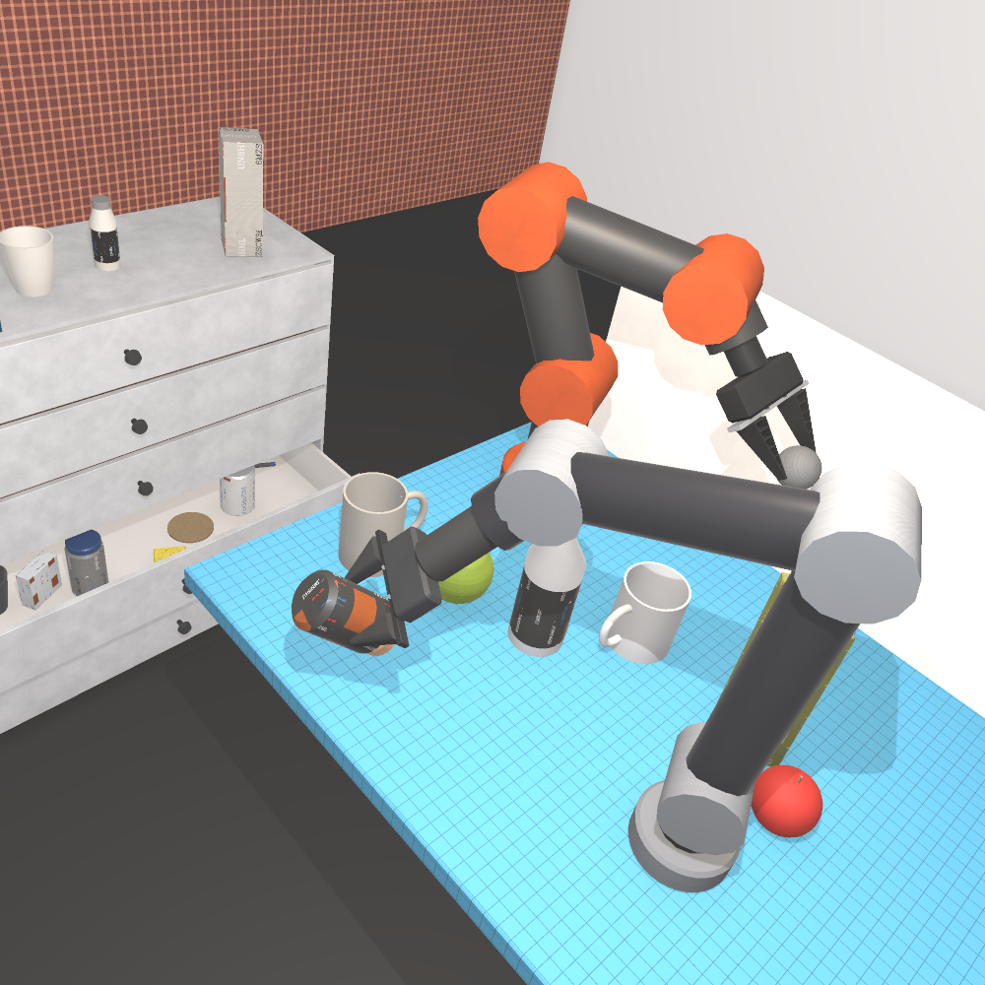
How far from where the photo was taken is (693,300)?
1082mm

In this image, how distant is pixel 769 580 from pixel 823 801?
33.8cm

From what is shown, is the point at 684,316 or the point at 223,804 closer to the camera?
the point at 684,316

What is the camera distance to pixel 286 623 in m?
1.058

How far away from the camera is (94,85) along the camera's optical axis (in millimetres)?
2657

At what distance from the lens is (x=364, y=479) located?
1.128 meters

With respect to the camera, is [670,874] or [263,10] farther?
[263,10]

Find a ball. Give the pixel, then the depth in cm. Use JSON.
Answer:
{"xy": [800, 467], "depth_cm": 112.9}

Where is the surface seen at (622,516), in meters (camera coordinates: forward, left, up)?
(0.750, -0.105, -0.020)

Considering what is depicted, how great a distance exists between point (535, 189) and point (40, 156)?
2185 mm

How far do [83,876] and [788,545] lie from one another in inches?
53.92

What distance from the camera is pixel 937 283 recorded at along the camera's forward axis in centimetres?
320.0

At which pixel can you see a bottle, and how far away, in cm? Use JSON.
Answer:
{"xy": [546, 597], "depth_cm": 101.9}

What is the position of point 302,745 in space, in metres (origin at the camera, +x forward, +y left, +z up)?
(1.781, 0.364, -0.486)

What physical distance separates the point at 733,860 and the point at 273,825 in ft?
3.323

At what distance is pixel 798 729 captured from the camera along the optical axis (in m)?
0.967

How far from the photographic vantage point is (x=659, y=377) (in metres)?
1.443

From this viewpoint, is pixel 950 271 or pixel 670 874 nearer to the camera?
pixel 670 874

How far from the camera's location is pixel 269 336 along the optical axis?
5.816 feet
